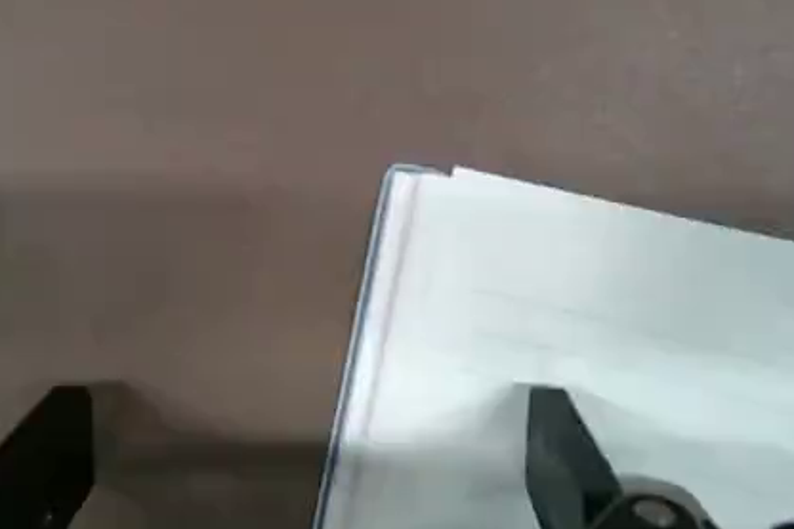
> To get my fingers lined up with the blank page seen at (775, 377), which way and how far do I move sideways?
For the blank page seen at (775, 377): 8.8 centimeters to the right.
